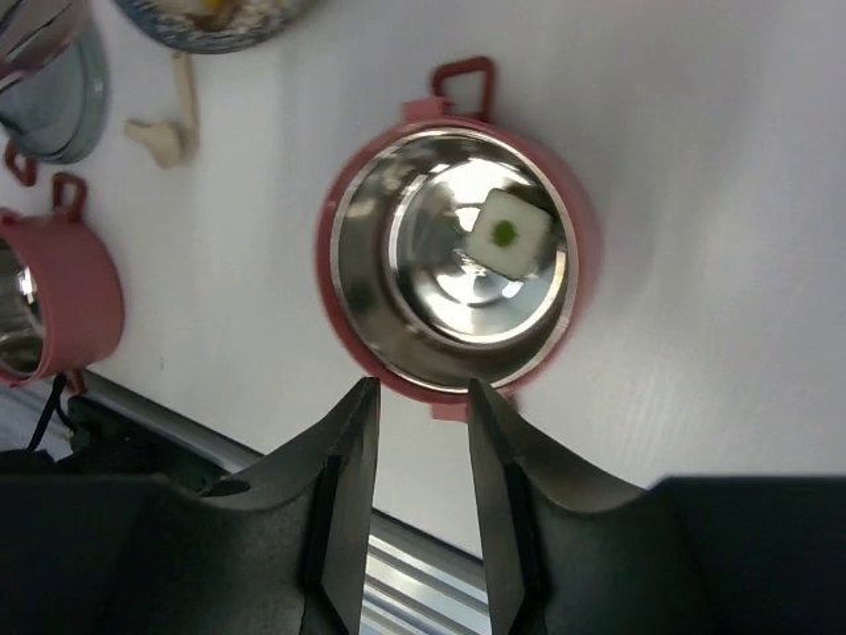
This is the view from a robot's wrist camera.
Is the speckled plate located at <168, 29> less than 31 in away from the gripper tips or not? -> yes
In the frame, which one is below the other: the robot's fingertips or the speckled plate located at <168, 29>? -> the robot's fingertips
